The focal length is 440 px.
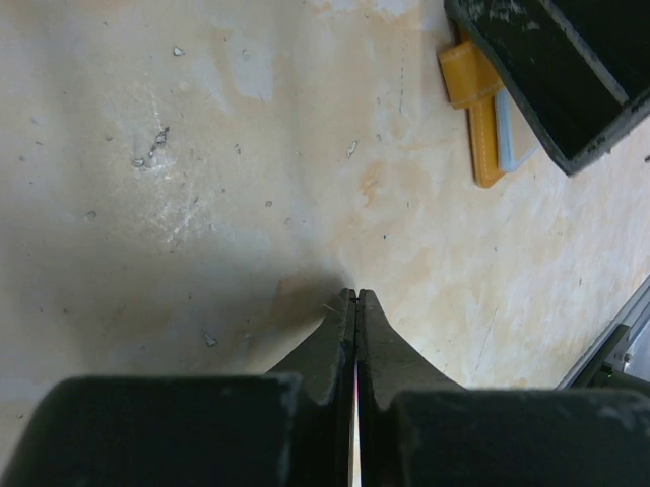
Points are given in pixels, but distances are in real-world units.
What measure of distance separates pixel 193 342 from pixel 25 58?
2.83 inches

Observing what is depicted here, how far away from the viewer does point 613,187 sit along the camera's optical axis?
0.340m

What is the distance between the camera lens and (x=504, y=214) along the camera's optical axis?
0.221 metres

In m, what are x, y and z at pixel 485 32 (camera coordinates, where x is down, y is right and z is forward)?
(-0.071, 0.054, 0.144)

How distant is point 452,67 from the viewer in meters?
0.158

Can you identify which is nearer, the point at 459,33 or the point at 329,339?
the point at 329,339

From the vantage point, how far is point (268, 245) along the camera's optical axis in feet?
0.417

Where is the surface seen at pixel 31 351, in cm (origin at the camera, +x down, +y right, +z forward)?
(2.2, -6.0, 9.4)

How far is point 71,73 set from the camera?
0.088 m

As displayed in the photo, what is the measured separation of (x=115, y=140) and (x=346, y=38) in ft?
0.239

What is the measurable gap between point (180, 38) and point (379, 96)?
0.067 meters

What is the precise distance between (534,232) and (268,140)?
0.193 m

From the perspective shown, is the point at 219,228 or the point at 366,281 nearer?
the point at 219,228

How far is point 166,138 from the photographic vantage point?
10.2cm

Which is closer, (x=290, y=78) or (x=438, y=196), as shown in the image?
(x=290, y=78)

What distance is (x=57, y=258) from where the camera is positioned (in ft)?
0.306

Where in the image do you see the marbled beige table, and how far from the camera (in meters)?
(122, 152), 0.097 meters

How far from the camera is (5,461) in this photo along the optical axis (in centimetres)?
9.5
